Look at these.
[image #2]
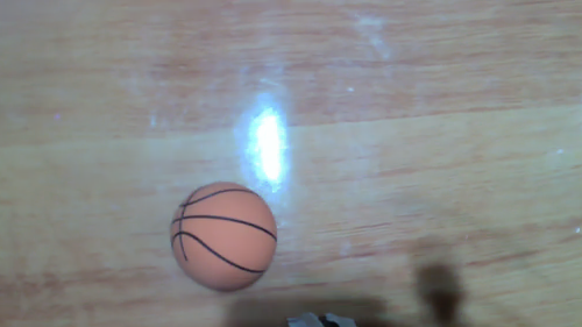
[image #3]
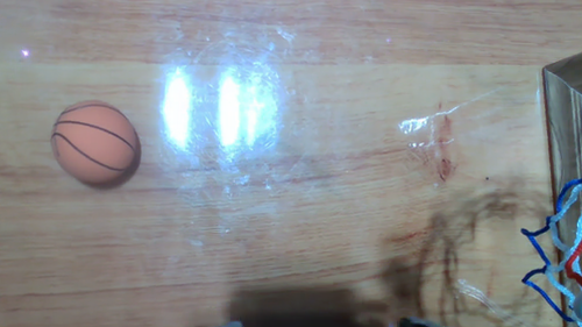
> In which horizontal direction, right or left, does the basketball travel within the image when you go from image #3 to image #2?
Right.
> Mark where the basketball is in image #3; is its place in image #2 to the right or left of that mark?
Right.
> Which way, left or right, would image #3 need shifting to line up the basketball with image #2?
Right.
